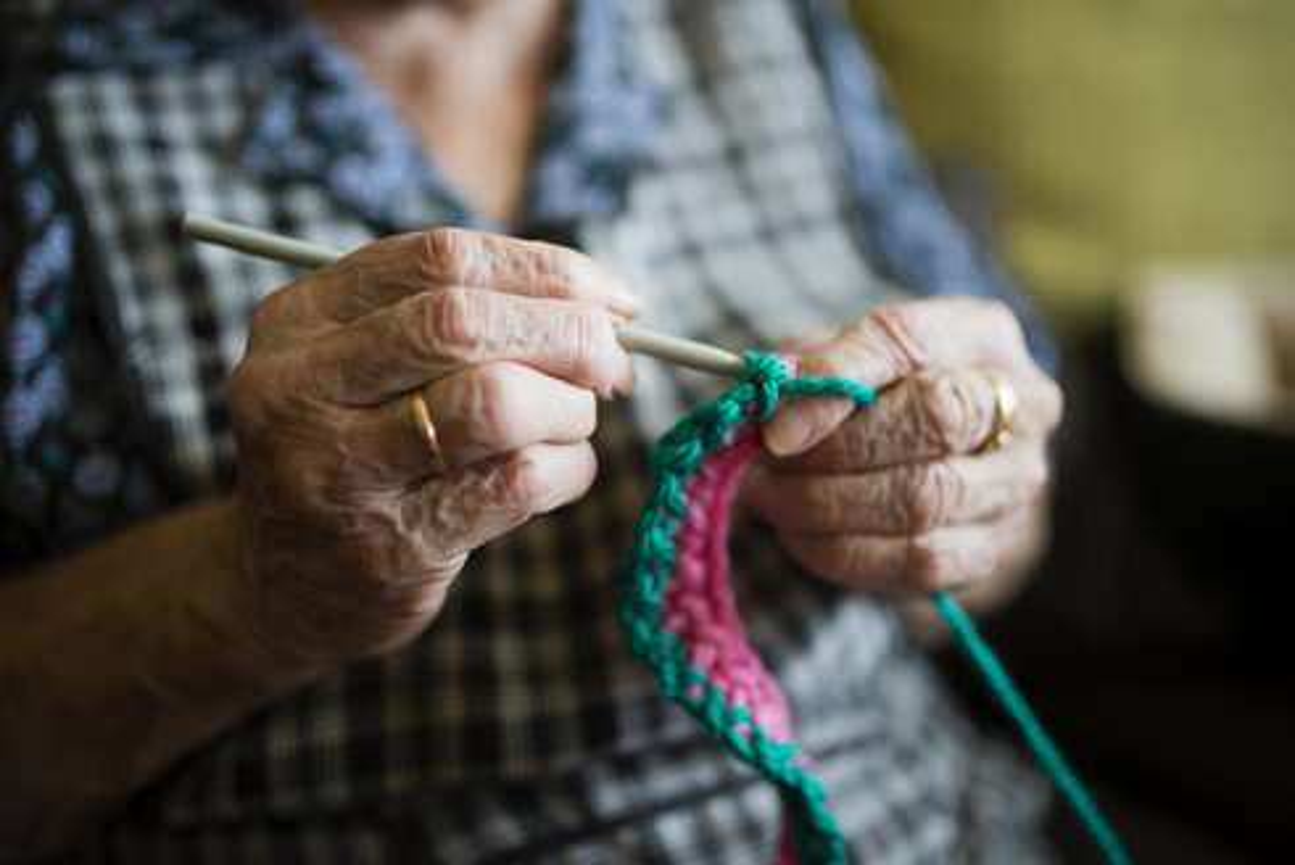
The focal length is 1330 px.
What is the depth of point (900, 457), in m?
0.361
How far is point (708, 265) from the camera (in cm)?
47.8
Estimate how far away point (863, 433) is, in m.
0.355
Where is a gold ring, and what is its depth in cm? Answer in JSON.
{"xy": [1000, 412], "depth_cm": 36.7}
